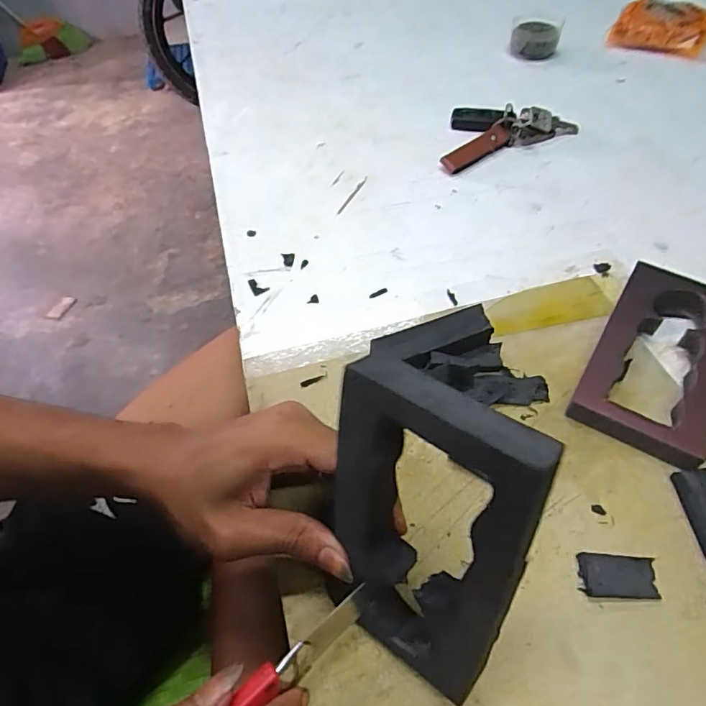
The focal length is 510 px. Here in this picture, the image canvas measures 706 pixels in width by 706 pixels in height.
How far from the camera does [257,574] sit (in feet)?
1.371

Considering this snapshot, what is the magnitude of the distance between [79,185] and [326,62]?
4.992ft

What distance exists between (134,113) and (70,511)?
7.337ft

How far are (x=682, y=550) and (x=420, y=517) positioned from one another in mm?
144

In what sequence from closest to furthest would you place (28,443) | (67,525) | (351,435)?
1. (351,435)
2. (28,443)
3. (67,525)

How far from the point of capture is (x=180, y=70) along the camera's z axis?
211.7 cm

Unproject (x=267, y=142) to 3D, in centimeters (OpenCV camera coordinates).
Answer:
(-9.6, -23.8, 57.5)

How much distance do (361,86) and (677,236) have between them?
426 mm

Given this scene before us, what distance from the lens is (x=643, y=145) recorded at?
52.3 cm

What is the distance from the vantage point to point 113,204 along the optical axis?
176.6 cm

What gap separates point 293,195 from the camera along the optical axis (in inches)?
20.46

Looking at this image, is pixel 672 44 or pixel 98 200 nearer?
pixel 672 44

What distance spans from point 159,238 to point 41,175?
0.667 m

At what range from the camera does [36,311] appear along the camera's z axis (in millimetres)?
1430

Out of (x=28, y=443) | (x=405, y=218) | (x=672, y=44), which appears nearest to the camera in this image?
(x=28, y=443)

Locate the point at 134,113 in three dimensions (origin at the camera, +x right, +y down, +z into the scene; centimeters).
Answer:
(-93.8, -103.1, 218.6)

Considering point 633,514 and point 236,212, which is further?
point 236,212

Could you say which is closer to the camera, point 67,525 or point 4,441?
point 4,441

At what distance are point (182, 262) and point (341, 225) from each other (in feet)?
3.901

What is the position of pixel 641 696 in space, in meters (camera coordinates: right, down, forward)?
(0.137, 0.163, 0.241)

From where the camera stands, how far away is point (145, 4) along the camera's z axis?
186.3 centimetres

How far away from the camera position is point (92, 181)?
6.101ft

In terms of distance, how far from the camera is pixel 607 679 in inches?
9.67
